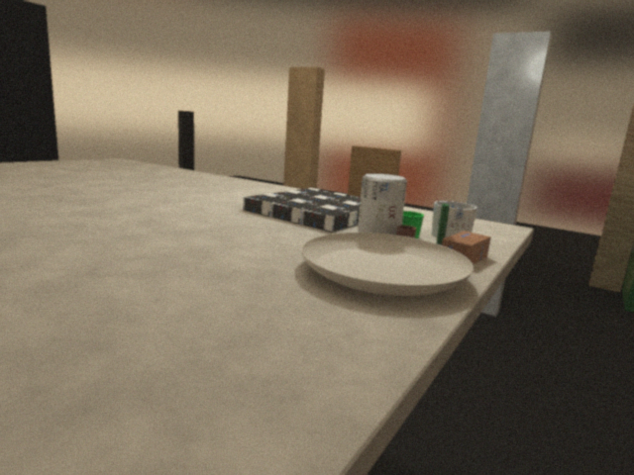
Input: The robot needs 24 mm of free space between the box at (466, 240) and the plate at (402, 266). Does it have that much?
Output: No.
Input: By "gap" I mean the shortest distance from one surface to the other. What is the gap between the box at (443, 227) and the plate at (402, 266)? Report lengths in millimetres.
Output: About 30 mm.
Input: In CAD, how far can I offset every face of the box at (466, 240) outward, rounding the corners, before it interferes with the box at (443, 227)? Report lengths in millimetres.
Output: About 7 mm.
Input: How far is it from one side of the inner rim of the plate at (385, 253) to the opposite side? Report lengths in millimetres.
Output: About 222 mm.
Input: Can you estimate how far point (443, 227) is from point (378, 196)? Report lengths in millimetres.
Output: About 112 mm.
